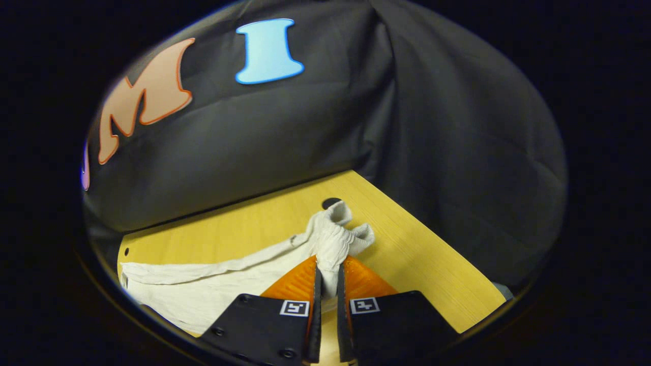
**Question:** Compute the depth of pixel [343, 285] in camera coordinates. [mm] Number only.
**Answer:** 88

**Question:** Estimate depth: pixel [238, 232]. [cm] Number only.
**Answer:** 31.8

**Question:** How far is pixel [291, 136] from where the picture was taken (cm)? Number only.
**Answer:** 34.9

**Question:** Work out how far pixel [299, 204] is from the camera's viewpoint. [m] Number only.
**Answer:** 0.408

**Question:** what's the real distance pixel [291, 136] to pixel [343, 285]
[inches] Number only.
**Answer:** 13.5

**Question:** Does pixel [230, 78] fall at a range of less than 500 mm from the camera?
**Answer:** yes

